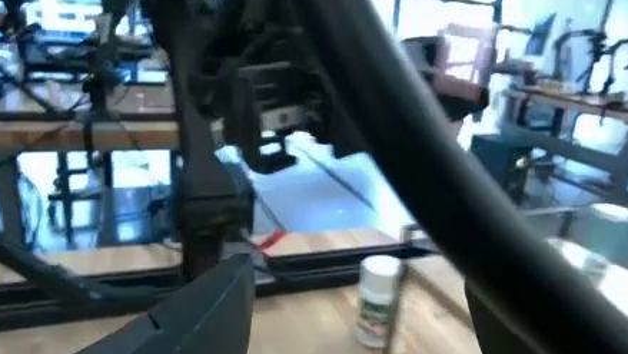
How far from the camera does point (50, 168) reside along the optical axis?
8.958 feet

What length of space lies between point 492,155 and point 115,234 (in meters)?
2.598

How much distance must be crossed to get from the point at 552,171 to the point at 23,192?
11.807 feet

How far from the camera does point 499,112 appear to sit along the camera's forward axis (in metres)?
4.041

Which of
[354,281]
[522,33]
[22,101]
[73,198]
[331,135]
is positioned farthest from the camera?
[522,33]

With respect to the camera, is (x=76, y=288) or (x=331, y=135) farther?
(x=76, y=288)

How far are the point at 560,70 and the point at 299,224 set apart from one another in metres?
2.478

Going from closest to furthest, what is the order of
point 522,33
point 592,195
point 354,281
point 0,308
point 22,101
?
point 0,308
point 354,281
point 22,101
point 592,195
point 522,33

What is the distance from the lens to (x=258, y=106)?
23.3cm

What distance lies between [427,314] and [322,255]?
17.0 cm

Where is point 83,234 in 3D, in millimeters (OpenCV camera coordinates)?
(-1189, 298, 2417)

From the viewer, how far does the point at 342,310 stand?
0.572 metres

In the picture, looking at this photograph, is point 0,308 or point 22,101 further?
point 22,101

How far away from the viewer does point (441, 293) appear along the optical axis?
35.6 centimetres

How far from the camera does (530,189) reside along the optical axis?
12.105ft

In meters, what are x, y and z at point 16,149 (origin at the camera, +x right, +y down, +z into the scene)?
(-0.853, -0.077, 1.353)

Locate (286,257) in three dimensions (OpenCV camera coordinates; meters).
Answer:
(-0.038, 0.113, 0.654)

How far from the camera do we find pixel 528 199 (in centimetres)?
350.0

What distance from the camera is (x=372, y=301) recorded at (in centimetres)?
49.0

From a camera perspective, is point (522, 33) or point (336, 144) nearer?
point (336, 144)

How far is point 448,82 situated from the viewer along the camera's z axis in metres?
0.253

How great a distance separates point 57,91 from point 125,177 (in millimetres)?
1371

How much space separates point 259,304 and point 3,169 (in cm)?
117.5
